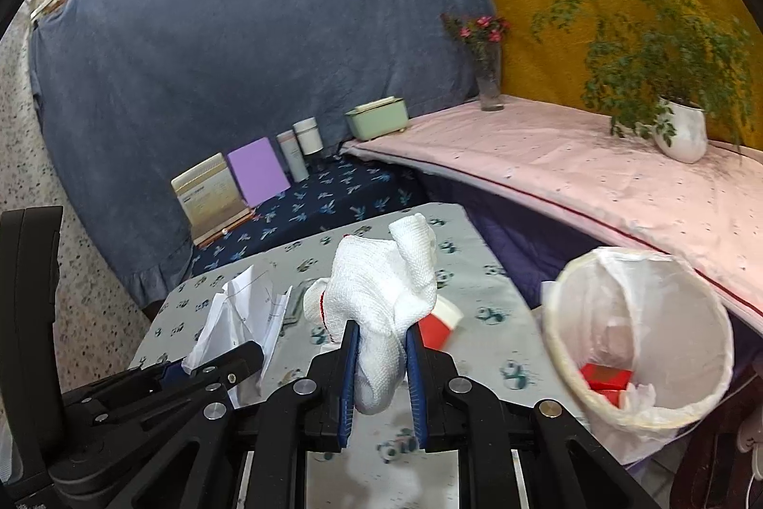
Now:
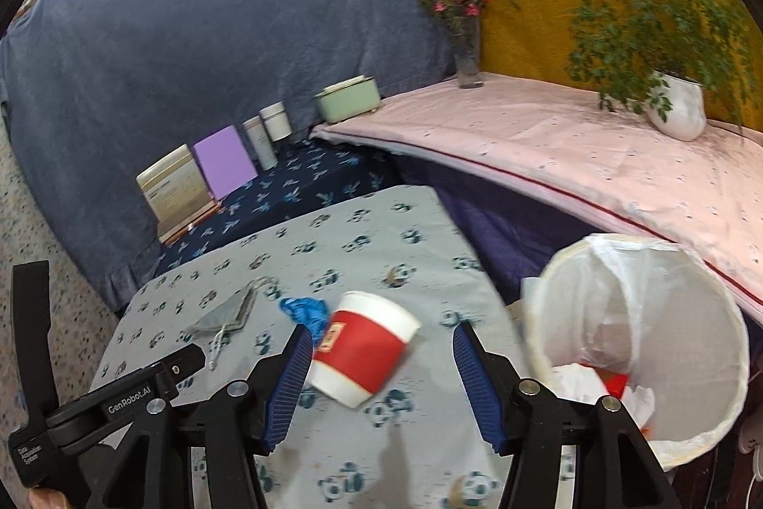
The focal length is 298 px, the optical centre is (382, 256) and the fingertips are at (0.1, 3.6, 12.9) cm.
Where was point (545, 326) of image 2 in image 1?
[559, 324]
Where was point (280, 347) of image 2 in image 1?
[337, 341]
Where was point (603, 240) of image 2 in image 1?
[608, 252]
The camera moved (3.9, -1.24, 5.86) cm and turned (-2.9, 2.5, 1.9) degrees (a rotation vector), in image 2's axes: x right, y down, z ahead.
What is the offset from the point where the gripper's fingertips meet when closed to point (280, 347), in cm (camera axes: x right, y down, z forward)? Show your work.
Same point in image 1: (337, 341)
Lens distortion: too large to triangulate
Estimated depth ~ 28.5 cm
Right of the camera ~ -10.6 cm
Down from the camera ~ 9.4 cm
From the fingertips = (right, down, depth) - fingertips = (-10.6, 9.4, 28.5) - (0.1, 3.6, 12.9) = (-10.7, 5.8, 15.6) cm
Between the fingers? no
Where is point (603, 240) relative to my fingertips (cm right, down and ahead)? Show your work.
Same point in image 1: (608, 252)
Lens distortion: too large to triangulate
Estimated depth ~ 25.1 cm
Right of the camera ~ 23.5 cm
Down from the camera ~ -1.8 cm
From the fingertips = (right, down, depth) - fingertips = (23.5, -1.8, 25.1) - (0.1, 3.6, 12.9) = (23.4, -5.4, 12.2) cm
Between the fingers? no
